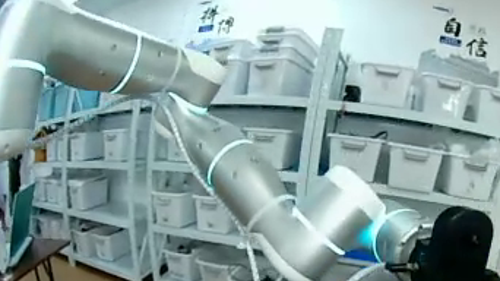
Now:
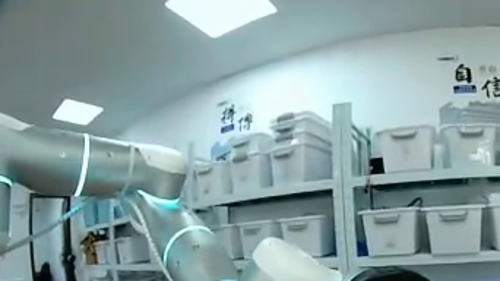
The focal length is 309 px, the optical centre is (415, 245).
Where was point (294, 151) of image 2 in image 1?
[276, 64]
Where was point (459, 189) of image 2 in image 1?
[423, 132]
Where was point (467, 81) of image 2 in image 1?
[454, 34]
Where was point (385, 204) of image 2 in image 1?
[352, 130]
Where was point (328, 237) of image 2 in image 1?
[291, 152]
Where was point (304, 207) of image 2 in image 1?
[273, 119]
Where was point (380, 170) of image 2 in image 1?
[356, 99]
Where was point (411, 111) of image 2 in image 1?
[392, 47]
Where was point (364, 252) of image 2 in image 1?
[324, 172]
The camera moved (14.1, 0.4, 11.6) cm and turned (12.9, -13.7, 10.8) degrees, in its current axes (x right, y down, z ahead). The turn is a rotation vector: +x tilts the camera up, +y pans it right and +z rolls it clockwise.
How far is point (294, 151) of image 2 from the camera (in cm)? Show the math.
In image 1: (276, 64)
Lens distortion: too large to triangulate
Estimated depth ≈ 158.1 cm
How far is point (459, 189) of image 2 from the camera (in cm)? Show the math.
In image 1: (423, 132)
Lens distortion: too large to triangulate
Estimated depth ≈ 188.1 cm
